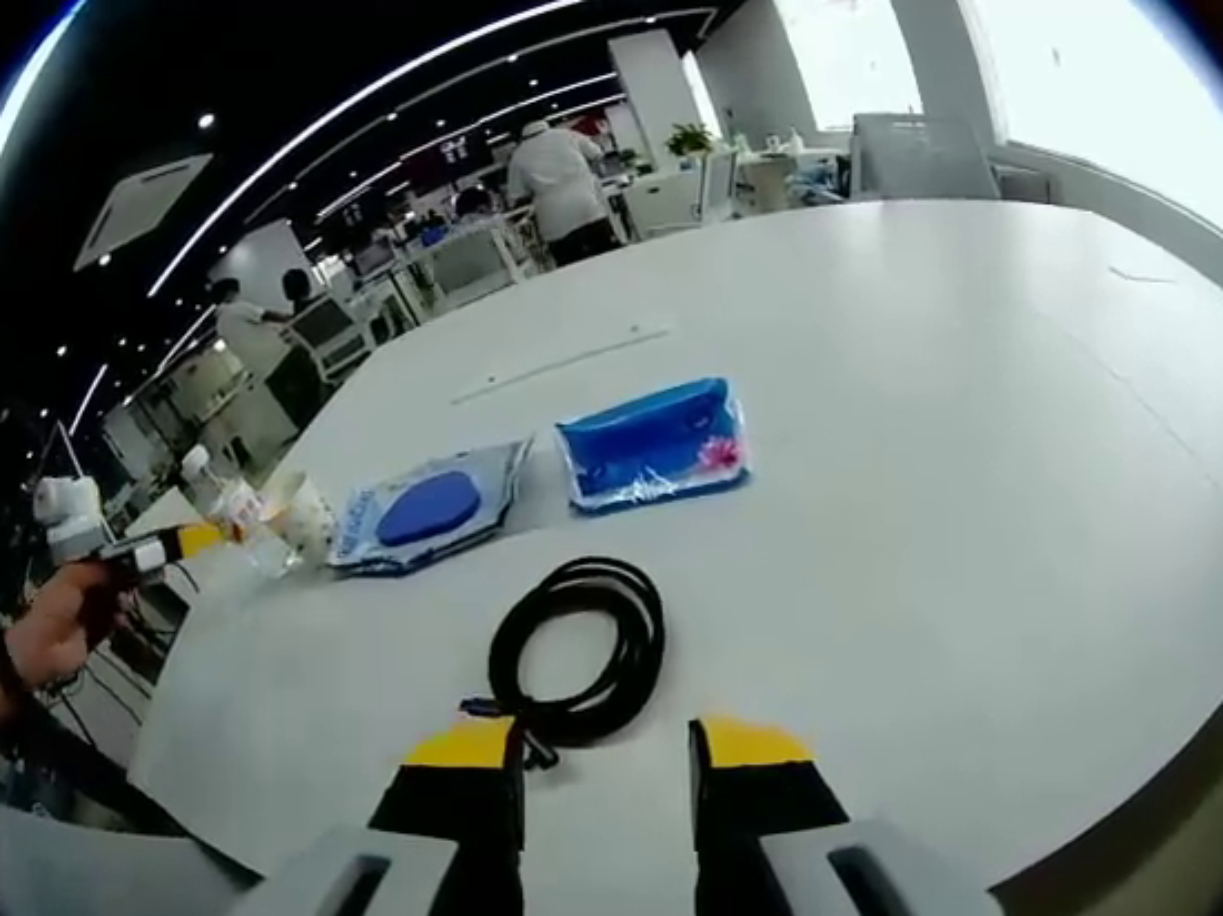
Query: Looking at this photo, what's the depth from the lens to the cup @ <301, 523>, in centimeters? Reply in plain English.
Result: The distance between the lens and the cup @ <301, 523> is 39.3cm.
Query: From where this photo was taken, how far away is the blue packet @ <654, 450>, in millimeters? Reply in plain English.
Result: The blue packet @ <654, 450> has a depth from the camera of 344mm.
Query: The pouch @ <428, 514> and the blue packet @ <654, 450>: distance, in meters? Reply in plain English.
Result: The estimated distance from the blue packet @ <654, 450> to the pouch @ <428, 514> is 0.202m.
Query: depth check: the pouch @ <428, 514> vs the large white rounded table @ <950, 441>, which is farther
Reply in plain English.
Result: Of the pouch @ <428, 514> and the large white rounded table @ <950, 441>, the one sitting further away is the pouch.
